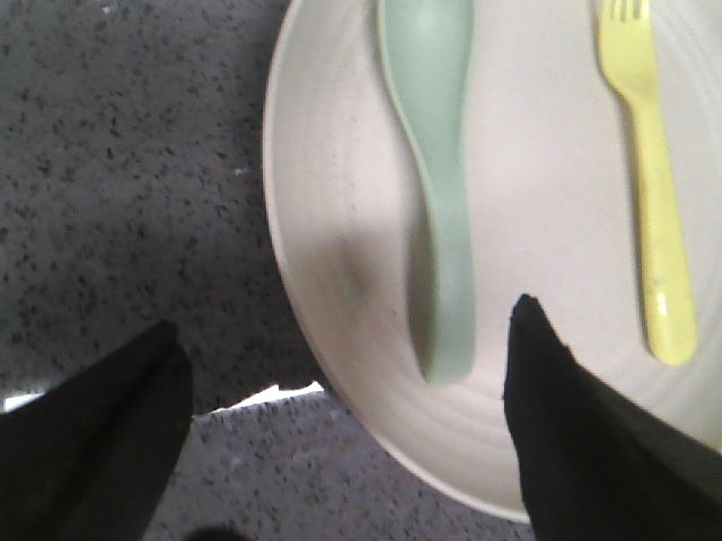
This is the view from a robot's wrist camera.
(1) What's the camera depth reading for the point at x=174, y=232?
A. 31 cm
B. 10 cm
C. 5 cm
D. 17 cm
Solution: D
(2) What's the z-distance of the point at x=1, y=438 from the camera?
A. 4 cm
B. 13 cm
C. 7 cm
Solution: C
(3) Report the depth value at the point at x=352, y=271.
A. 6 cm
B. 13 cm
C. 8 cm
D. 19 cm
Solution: D
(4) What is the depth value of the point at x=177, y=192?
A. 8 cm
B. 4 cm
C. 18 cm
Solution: C
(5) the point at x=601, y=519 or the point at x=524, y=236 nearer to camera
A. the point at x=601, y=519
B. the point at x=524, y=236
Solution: A
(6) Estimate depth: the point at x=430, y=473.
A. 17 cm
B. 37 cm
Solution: A
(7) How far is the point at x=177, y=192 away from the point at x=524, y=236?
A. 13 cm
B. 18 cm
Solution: A
